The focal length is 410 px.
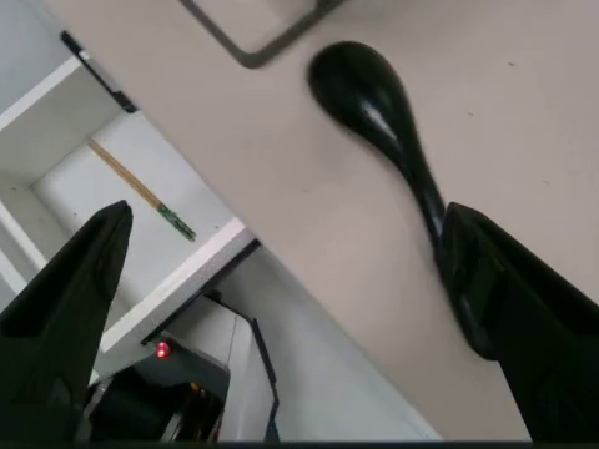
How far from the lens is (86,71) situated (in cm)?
50.3

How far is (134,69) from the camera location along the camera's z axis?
7.81 inches

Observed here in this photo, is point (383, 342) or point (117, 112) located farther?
point (117, 112)

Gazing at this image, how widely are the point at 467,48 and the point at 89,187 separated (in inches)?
22.20

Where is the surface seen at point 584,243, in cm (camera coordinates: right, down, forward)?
(13.2, 0.9, 20.0)

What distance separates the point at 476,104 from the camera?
0.209 metres

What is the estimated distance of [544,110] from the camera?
21.1 cm

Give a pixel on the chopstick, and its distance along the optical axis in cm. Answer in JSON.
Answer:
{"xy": [141, 190], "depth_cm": 59.7}

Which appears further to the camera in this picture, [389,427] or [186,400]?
[389,427]

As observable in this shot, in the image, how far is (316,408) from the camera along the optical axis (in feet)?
2.990

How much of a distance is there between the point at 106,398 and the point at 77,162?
0.431 meters

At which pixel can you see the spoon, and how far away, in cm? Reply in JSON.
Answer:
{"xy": [363, 94], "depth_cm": 18.1}

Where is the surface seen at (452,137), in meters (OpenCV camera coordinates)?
(0.074, -0.042, 0.205)

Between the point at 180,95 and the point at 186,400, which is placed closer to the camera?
the point at 180,95

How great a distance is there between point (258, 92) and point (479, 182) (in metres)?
0.115

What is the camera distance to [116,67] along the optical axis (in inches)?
7.80

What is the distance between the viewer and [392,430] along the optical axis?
0.903 m

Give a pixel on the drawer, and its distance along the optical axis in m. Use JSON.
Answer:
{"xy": [50, 162], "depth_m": 0.588}

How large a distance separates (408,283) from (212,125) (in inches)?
4.71

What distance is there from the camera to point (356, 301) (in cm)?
18.7
